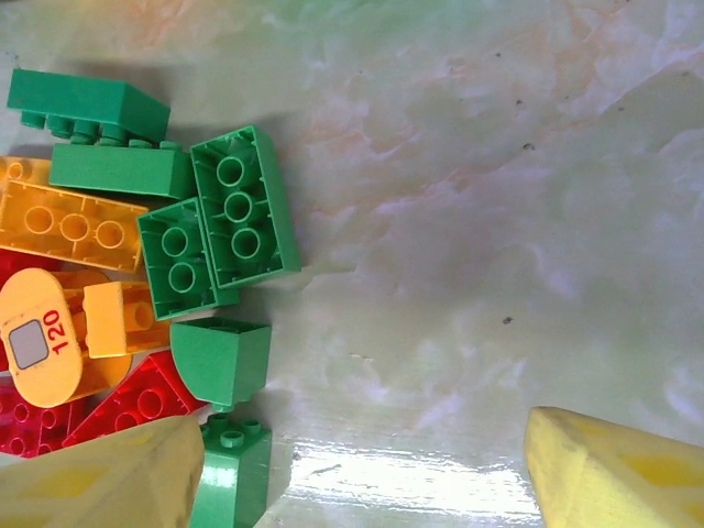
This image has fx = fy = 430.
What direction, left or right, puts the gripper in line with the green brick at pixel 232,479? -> left
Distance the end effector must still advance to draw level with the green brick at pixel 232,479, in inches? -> roughly 1.8 in
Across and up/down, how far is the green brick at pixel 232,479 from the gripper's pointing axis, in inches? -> left by 1.9 in and down by 2.9 in
